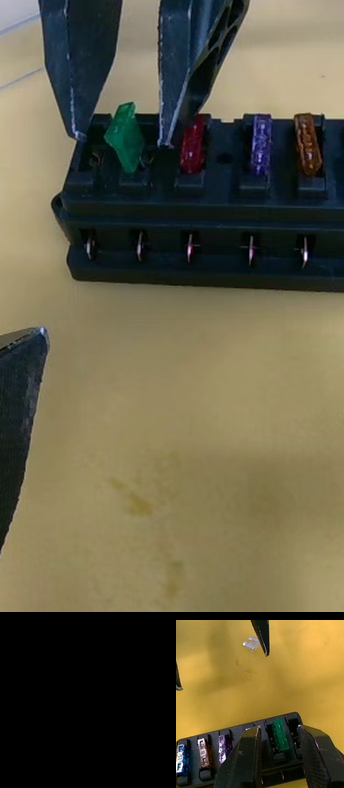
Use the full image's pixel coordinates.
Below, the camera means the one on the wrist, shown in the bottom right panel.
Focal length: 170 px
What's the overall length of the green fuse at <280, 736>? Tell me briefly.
In real life, the green fuse at <280, 736> is about 0.022 m long.
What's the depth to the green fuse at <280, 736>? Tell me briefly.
The distance between the lens and the green fuse at <280, 736> is 0.107 m.
